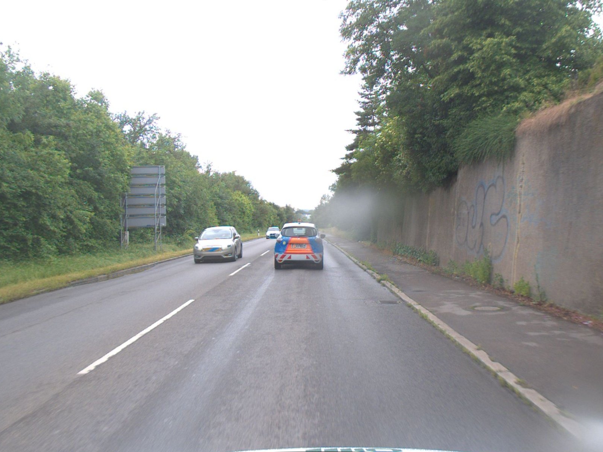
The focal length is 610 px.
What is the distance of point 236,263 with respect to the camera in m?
24.2

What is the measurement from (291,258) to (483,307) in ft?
32.8

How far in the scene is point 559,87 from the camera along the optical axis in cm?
1280

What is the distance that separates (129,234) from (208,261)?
12779mm

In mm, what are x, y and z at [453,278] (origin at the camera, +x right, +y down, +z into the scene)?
(3953, 1320, 15747)

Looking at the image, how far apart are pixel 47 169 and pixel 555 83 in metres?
18.9

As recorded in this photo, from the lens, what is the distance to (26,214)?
23.0 m

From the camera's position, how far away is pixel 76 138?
104 feet

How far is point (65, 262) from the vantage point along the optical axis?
2277 centimetres

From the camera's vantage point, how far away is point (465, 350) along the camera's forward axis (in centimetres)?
737

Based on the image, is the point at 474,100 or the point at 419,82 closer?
the point at 474,100

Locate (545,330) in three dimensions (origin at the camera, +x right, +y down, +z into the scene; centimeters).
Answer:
(334, 136, 822)

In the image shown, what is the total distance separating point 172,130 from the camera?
5358 cm

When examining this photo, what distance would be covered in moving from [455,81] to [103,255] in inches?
735

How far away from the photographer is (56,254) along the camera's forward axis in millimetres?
26048

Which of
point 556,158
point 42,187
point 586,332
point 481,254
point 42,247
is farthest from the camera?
point 42,247

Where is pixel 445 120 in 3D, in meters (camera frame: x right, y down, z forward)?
(4.10, -2.86, 17.17)

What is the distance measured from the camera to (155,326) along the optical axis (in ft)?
29.9

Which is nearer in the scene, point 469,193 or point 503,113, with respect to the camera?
point 503,113

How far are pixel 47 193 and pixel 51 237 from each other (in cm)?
220

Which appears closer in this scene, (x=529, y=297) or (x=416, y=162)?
(x=529, y=297)

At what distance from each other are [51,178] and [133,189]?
1168cm

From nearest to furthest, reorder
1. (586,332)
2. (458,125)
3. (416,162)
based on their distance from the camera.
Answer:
(586,332) < (458,125) < (416,162)
